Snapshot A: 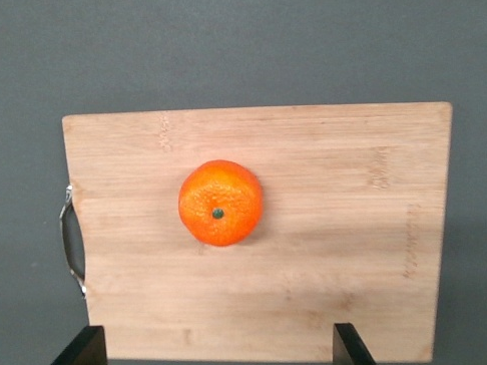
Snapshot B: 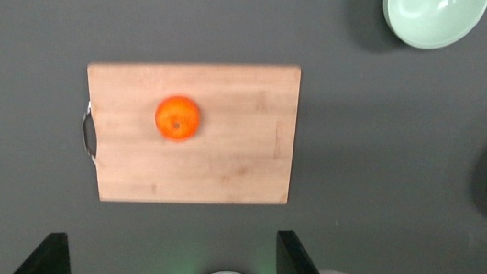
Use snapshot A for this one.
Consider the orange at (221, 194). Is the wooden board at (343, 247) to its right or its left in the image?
right

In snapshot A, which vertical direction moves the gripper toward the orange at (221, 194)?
up

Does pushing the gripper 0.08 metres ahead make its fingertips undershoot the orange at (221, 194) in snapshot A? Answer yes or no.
yes

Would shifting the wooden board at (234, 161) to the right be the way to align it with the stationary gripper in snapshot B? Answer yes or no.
no

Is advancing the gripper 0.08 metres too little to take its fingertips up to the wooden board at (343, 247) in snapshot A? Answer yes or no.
yes

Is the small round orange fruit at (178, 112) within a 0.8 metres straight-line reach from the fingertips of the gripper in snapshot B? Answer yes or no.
yes

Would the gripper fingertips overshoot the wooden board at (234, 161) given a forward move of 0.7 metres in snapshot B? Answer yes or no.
yes

